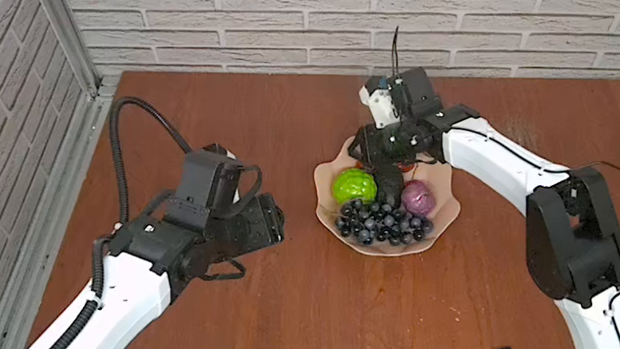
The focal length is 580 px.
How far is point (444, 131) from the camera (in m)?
0.77
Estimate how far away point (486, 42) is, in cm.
121.7
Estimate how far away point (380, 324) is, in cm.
90.9
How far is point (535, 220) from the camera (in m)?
0.63
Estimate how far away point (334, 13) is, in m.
1.15
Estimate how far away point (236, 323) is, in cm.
90.6
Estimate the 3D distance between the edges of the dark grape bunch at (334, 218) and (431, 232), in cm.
16.2
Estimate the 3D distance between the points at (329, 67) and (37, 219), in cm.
64.7
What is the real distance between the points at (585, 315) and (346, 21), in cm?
73.7
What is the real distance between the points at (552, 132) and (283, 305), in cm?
64.4
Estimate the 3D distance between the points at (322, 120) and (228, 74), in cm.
24.4
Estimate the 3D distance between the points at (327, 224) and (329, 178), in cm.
10.6
